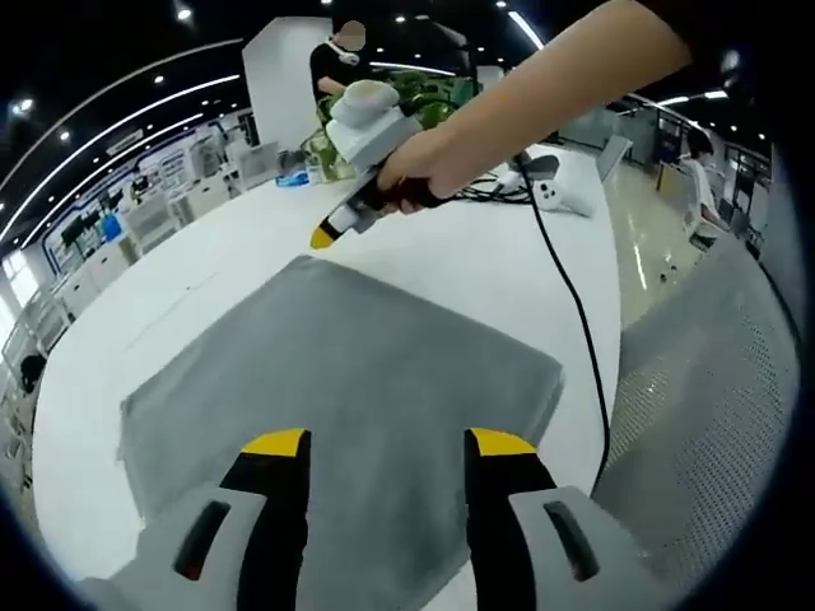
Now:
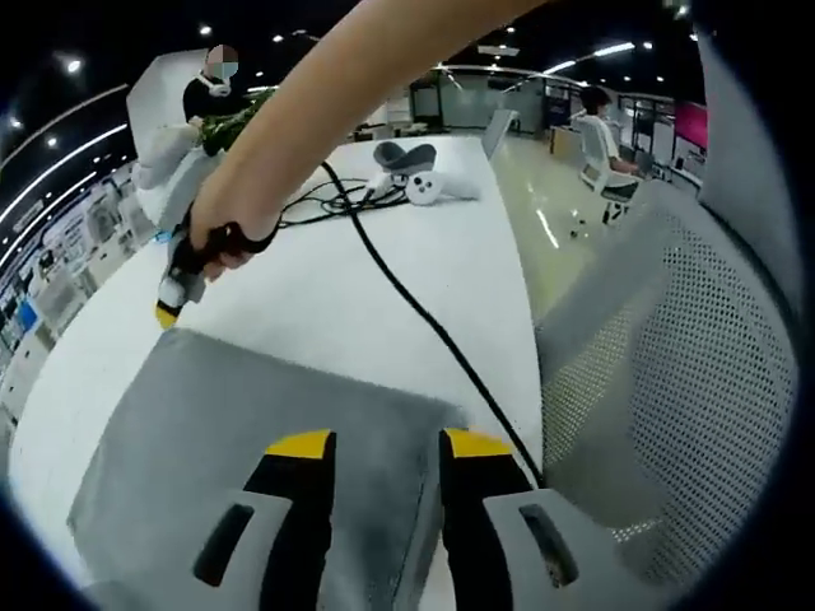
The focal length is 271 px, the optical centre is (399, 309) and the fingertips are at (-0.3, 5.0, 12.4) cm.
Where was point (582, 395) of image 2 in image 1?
[646, 401]
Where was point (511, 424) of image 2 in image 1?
[603, 392]
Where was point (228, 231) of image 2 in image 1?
[420, 183]
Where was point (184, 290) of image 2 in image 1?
[358, 219]
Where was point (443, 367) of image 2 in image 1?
[560, 331]
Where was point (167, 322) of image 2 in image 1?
[321, 244]
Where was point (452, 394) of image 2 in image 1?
[560, 356]
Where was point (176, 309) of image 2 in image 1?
[338, 234]
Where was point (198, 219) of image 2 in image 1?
[395, 165]
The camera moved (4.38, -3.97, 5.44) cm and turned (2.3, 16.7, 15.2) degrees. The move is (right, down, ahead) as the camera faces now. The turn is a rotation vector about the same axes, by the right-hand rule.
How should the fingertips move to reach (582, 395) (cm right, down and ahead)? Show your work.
Match in image 1: (646, 401)
Lens distortion: too large to triangulate
Depth by eye: about 15.7 cm
Right of the camera: about 13.4 cm
Down from the camera: about 6.3 cm
From the fingertips = (right, down, depth) - fingertips = (13.4, 6.3, 15.7) - (-0.3, 5.0, 12.4) = (13.7, 1.3, 3.3) cm
Between the fingers? no
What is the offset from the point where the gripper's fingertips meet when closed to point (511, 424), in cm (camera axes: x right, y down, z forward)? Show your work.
Match in image 1: (603, 392)
Lens distortion: too large to triangulate
Depth by eye: about 16.6 cm
Right of the camera: about 7.9 cm
Down from the camera: about 8.1 cm
From the fingertips = (right, down, depth) - fingertips = (7.9, 8.1, 16.6) - (-0.3, 5.0, 12.4) = (8.2, 3.1, 4.2) cm
Between the fingers? no
